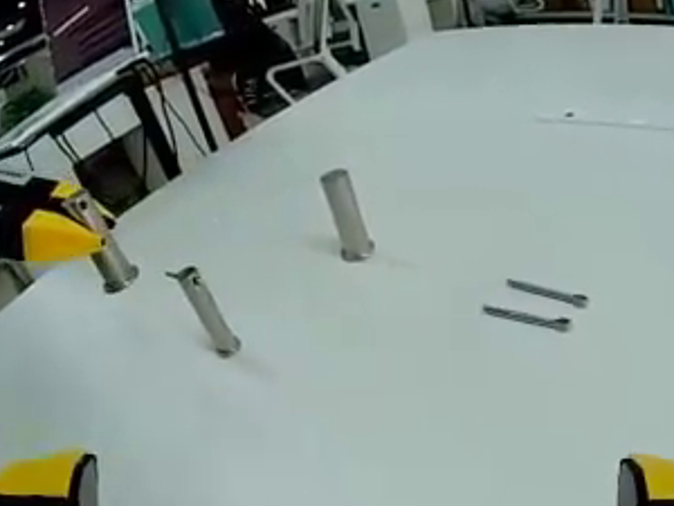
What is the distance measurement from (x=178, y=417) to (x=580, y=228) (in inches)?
11.32

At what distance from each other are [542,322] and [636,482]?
0.545 ft

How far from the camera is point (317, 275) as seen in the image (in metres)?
0.34

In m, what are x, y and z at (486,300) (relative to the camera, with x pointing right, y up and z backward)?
(0.088, -0.028, -0.272)

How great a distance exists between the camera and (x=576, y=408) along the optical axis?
0.628 ft

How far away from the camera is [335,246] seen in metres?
0.37

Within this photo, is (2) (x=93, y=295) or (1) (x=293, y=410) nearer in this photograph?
(1) (x=293, y=410)

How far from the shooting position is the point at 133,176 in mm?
2277

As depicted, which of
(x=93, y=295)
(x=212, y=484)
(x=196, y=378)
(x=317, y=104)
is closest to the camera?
(x=212, y=484)

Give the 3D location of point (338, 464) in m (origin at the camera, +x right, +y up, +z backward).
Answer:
(0.001, -0.098, -0.207)

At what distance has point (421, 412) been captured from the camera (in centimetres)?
21.9

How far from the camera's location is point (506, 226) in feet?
1.07

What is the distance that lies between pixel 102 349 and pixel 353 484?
24.4 cm

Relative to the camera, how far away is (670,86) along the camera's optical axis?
46.5cm

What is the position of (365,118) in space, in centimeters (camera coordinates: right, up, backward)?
(3.8, 18.1, -62.2)

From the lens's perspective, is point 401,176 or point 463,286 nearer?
point 463,286

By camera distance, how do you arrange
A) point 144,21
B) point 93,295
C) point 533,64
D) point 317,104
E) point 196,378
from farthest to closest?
1. point 144,21
2. point 317,104
3. point 533,64
4. point 93,295
5. point 196,378

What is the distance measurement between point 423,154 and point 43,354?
0.41 meters

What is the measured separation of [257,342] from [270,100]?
2117 mm

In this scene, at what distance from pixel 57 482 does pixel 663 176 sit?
417mm

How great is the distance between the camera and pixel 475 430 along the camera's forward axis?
0.659ft

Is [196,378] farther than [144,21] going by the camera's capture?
No

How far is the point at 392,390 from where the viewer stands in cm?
23.6
